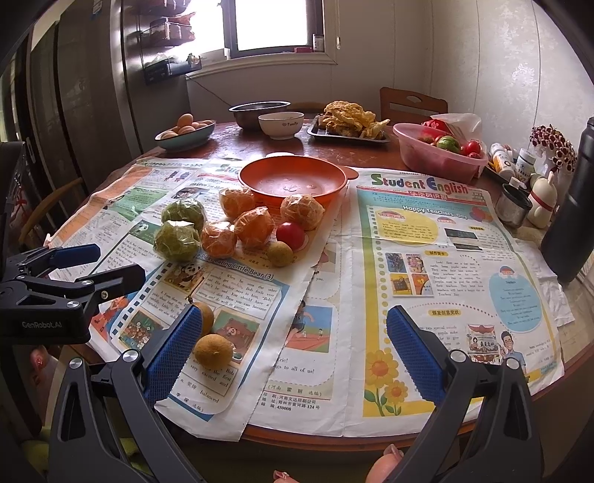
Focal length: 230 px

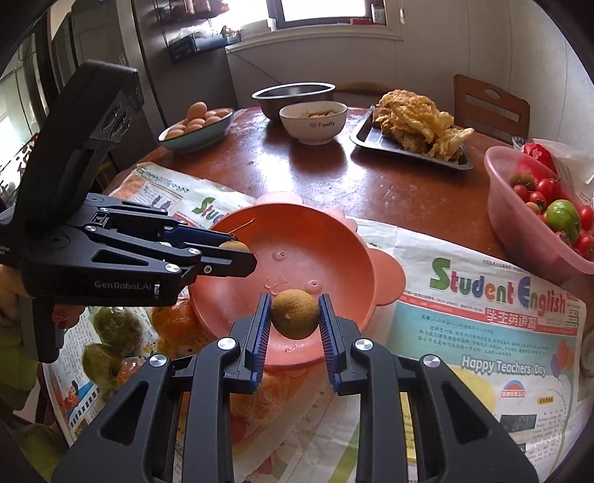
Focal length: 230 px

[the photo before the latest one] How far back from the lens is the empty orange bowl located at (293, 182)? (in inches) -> about 13.2 inches
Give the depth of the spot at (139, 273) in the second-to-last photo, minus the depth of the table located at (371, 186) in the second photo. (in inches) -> -5.2 inches
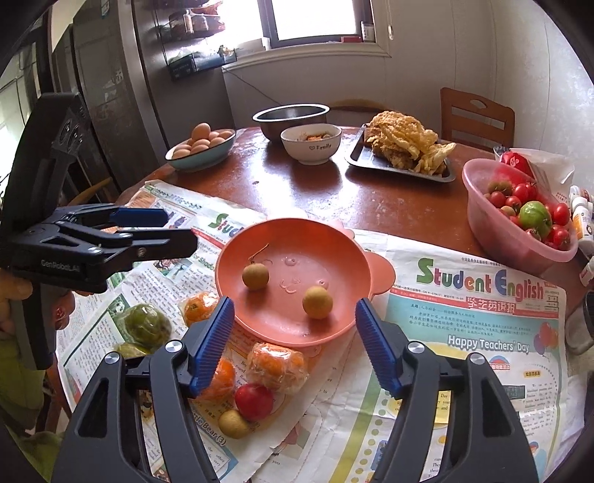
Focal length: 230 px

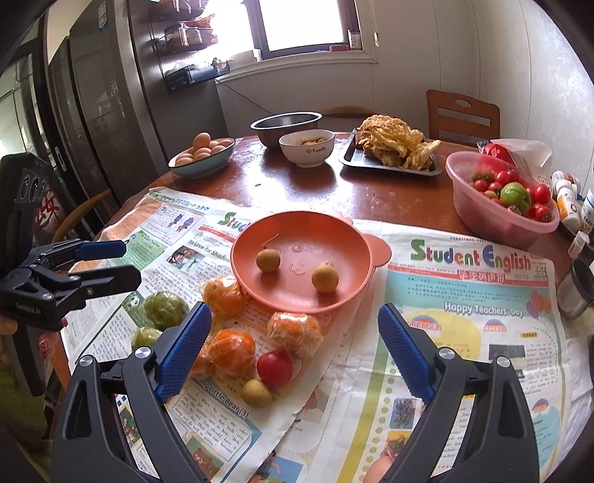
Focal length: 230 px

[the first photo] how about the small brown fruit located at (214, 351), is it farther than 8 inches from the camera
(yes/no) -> no
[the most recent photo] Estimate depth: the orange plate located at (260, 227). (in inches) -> about 11.1 inches
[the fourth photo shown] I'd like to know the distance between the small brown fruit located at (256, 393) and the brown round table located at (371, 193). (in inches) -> about 12.6 inches
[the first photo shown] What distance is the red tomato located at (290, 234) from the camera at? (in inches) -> about 8.7 inches
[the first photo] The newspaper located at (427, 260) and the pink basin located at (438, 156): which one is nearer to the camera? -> the newspaper
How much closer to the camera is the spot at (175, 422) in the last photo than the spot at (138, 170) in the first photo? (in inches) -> 12.3 inches
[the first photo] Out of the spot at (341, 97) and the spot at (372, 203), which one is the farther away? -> the spot at (341, 97)
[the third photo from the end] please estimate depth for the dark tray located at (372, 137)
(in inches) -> about 14.2 inches
